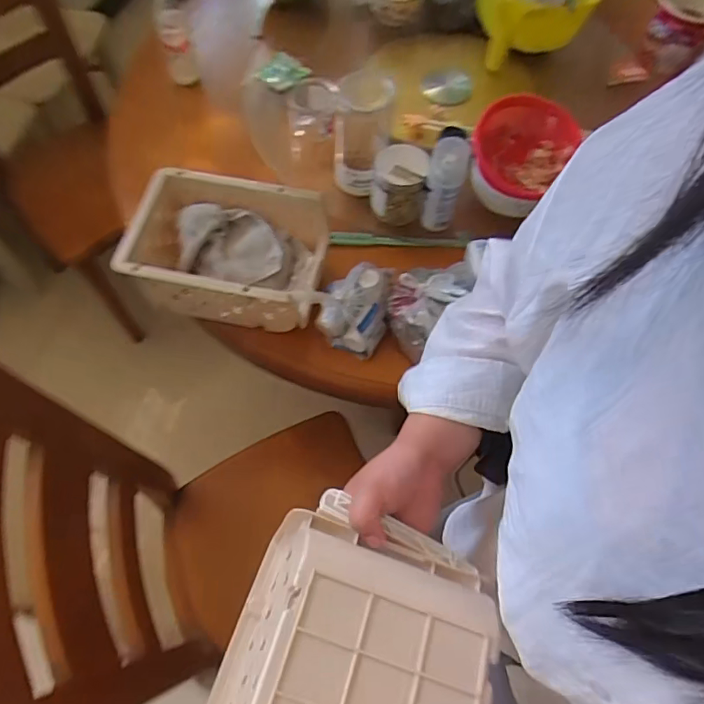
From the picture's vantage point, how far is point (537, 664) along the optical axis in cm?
32.4

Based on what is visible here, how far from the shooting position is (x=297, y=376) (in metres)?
0.811

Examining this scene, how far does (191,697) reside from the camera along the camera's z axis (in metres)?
0.901

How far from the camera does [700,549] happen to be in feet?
0.753

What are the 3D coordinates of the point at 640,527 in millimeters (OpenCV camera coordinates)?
(141, 87, 250)

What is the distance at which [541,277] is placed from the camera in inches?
12.15

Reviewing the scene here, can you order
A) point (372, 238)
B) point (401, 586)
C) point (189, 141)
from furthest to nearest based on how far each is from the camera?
point (189, 141) > point (372, 238) > point (401, 586)

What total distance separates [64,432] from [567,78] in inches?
44.82

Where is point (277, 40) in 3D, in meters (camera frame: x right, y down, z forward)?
(-0.165, -0.663, 1.214)

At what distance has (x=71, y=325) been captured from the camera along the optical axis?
1.983 m

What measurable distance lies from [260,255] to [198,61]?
0.524 m

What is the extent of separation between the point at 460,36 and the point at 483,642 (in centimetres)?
105.6

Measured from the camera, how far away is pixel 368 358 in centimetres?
78.9

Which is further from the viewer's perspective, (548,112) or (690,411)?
(548,112)

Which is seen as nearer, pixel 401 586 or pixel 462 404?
pixel 401 586

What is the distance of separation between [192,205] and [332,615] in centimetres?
67.4

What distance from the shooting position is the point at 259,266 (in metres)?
0.821

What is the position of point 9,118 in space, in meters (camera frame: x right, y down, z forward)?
(-1.032, -0.690, 1.616)

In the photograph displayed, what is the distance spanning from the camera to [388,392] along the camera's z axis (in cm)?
78.5

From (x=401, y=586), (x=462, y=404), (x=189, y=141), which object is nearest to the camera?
(x=401, y=586)

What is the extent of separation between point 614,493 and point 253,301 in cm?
55.6

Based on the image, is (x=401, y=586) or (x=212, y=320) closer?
(x=401, y=586)

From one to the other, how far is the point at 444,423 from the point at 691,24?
3.139ft
